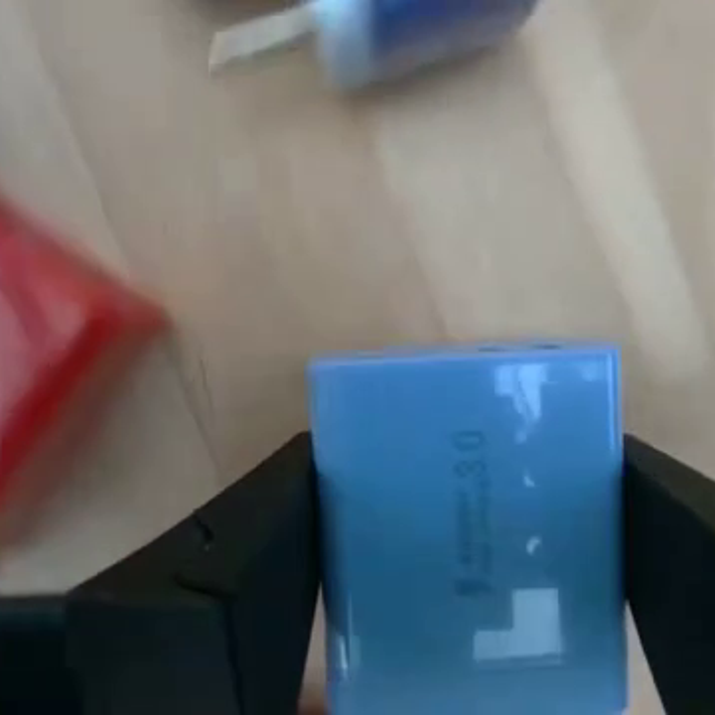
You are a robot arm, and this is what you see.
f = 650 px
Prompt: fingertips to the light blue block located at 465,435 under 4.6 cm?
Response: yes

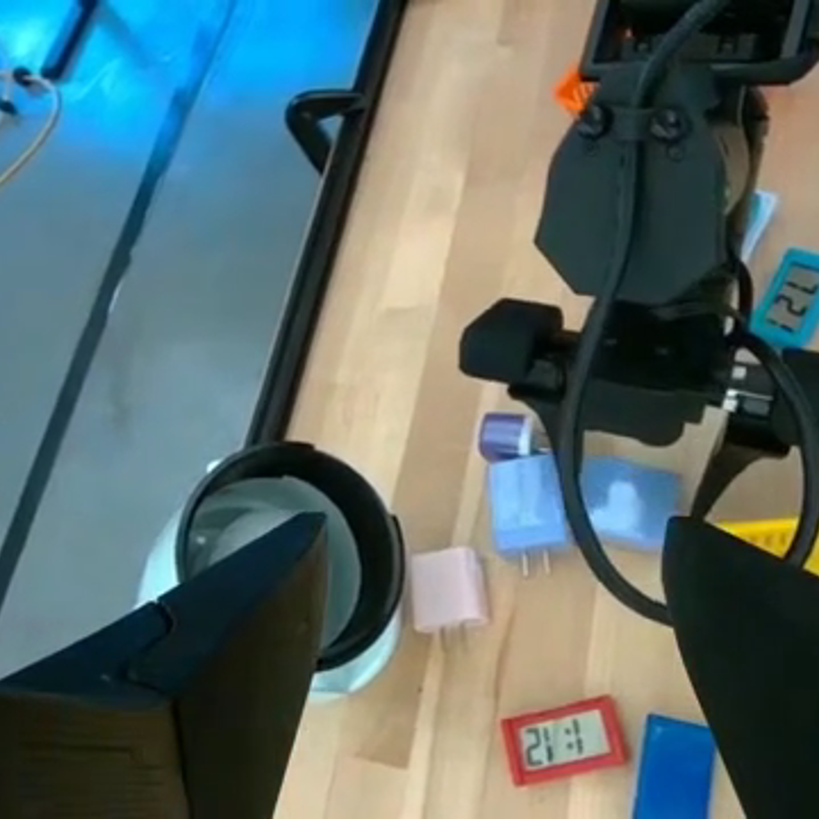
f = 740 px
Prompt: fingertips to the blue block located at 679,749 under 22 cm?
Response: no

